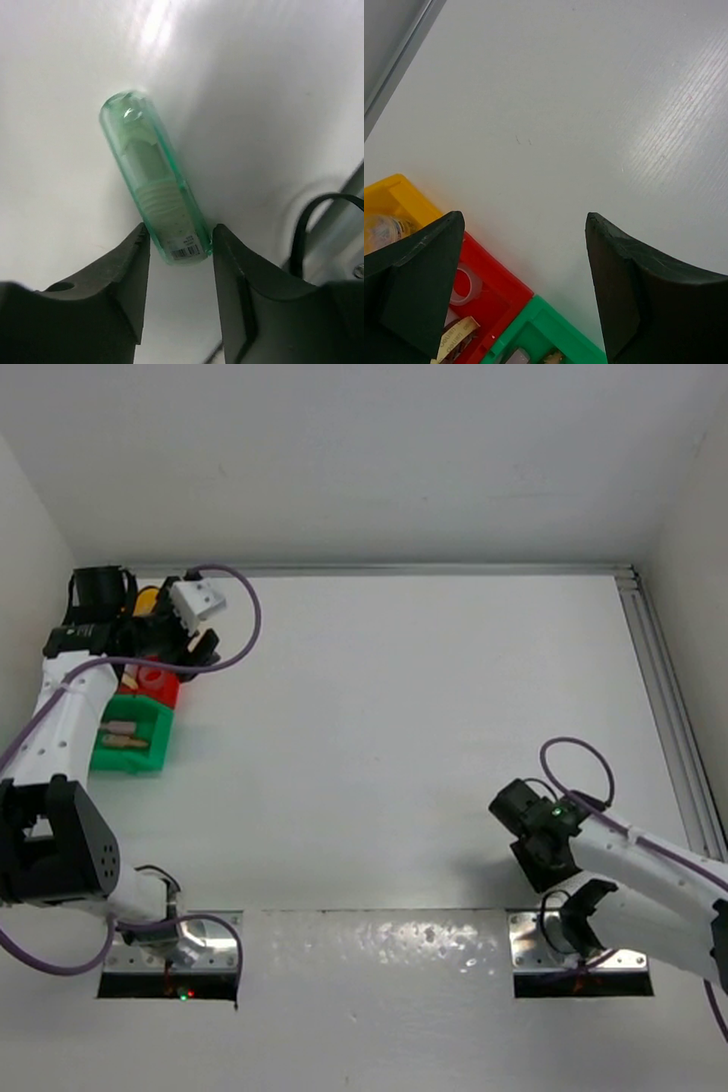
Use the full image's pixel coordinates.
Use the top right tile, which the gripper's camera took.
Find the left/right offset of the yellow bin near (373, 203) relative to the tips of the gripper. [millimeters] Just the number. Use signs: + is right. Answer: -200
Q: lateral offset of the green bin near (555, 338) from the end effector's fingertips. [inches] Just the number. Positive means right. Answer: +1.1
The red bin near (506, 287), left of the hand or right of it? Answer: left
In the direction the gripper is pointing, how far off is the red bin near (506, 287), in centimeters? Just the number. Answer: 3.8
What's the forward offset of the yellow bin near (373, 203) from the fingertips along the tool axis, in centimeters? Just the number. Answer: 13.9
